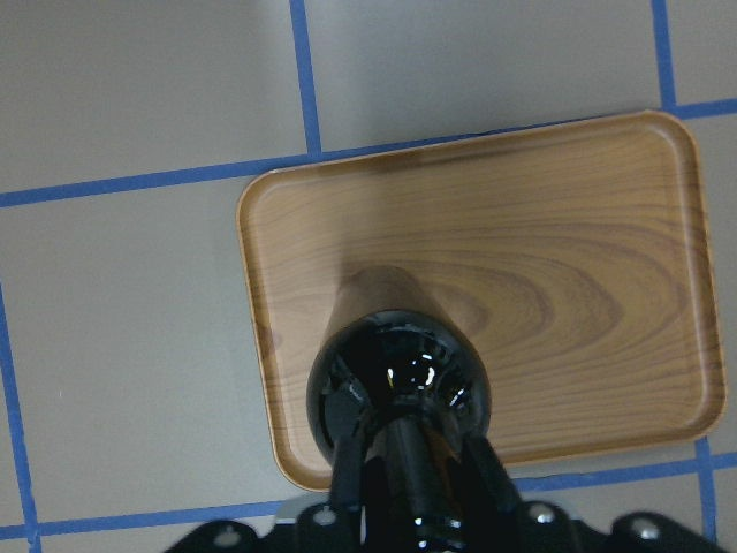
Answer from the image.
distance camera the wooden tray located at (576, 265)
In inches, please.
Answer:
about 14.3 in
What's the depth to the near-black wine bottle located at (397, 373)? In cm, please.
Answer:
about 18.9 cm
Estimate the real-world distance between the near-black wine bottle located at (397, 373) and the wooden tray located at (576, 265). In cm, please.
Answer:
about 22.2 cm
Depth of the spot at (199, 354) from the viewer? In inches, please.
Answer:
about 14.8 in
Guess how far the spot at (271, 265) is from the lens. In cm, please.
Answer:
about 37.0 cm
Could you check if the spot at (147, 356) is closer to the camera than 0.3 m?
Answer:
nope
